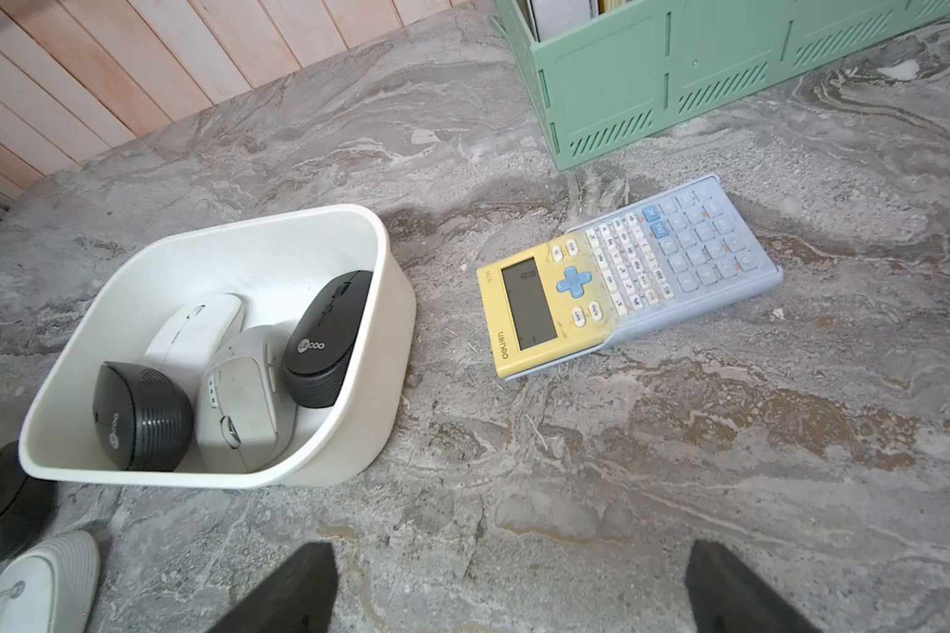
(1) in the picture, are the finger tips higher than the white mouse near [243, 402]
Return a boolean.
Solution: False
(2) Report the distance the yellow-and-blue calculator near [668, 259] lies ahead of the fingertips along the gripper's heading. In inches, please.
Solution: Around 6.8 in
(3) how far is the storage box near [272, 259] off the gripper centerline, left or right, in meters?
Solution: 0.185 m to the left
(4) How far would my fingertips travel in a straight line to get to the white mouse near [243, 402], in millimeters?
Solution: Around 236 mm
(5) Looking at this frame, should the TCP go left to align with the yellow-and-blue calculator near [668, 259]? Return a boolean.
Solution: False
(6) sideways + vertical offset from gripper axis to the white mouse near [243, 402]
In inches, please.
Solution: 6.7 in to the left / 2.7 in down
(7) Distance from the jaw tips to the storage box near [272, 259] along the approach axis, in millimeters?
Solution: Around 238 mm
